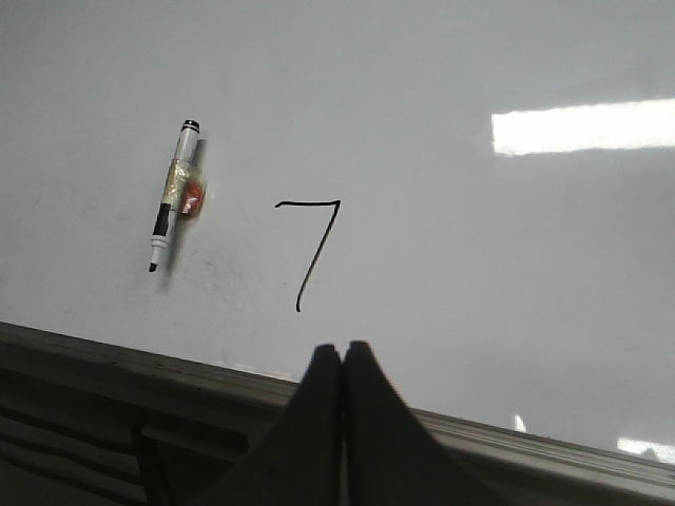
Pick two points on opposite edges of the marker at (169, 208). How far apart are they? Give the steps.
Physical size ≈ 13.4 cm
Opposite edges: (153, 271), (192, 121)
Size in pixels = √((192 - 153)² + (271 - 121)²) = 155 px
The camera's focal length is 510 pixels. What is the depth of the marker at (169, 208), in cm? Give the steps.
Distance from the camera = focal length · physical size / size in pixels = 510 · 13.4 / 155 = 44.1 cm
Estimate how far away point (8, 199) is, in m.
0.573
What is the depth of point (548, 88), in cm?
35.2
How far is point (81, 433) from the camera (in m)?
0.579
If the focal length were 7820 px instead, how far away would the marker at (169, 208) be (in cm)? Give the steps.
Distance from the camera = focal length · physical size / size in pixels = 7820 · 13.4 / 155 = 676.1 cm
